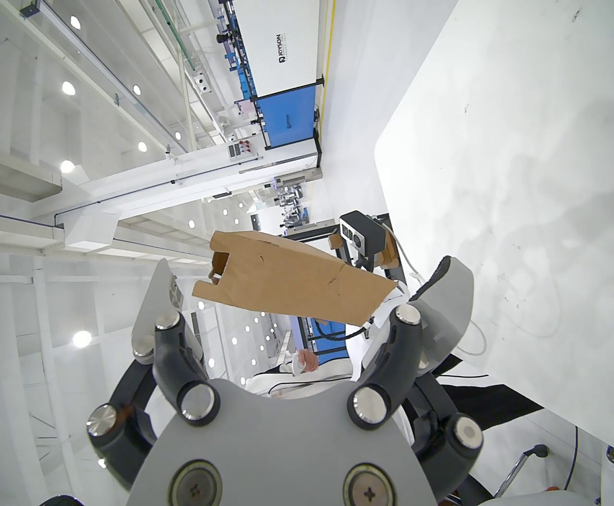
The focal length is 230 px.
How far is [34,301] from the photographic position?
293.2 cm

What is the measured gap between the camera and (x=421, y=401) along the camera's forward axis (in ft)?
0.259

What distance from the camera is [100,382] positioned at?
3248 mm

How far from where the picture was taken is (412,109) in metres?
0.472

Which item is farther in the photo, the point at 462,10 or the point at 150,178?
the point at 150,178

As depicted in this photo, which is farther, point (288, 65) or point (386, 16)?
point (288, 65)

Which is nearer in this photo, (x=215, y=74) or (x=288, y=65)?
(x=288, y=65)

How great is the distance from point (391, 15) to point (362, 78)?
736 millimetres

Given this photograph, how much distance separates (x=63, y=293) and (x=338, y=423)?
4.749 meters

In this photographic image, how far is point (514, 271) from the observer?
312 millimetres

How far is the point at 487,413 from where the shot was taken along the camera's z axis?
2.153ft

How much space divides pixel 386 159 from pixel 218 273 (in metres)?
0.618

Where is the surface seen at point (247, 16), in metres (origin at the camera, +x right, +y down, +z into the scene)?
(-0.516, -2.648, 2.549)

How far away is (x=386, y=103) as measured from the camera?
6.233 feet

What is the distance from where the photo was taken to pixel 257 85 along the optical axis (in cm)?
347.7

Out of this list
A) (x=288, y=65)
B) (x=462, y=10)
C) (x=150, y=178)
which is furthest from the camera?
(x=150, y=178)

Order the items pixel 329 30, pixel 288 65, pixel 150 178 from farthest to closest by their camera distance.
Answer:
pixel 150 178
pixel 288 65
pixel 329 30

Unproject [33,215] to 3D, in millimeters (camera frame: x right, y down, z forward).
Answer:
(-3972, -417, 3357)

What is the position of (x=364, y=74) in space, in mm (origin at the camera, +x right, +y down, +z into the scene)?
(698, -1640, 2154)

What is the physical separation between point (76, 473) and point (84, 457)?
0.644 ft

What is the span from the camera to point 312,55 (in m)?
3.245

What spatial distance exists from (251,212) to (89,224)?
3527 millimetres

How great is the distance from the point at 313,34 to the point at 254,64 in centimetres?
89.3
